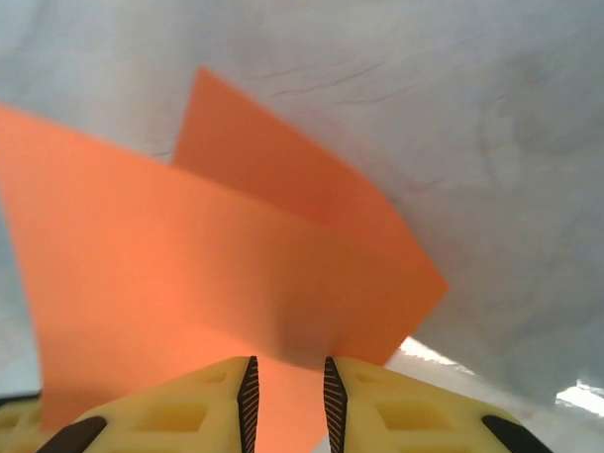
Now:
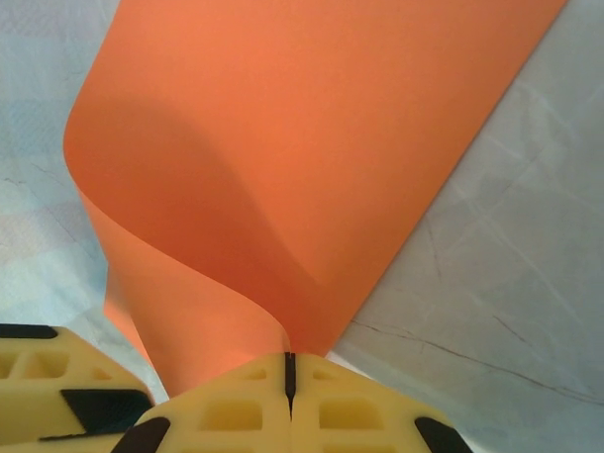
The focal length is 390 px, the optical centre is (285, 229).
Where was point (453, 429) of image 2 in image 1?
on the gripper
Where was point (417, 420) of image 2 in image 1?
on the gripper
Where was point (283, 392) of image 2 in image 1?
on the gripper
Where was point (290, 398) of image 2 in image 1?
on the gripper
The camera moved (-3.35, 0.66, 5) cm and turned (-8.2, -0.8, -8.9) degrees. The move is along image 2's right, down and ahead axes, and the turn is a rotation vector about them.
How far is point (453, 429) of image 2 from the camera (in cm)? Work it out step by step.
Same point in image 1: it moves with the camera, so can't triangulate
Depth by eye: about 6.0 cm
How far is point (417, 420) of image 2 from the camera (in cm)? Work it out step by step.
Same point in image 1: it moves with the camera, so can't triangulate
Depth by eye: about 6.2 cm
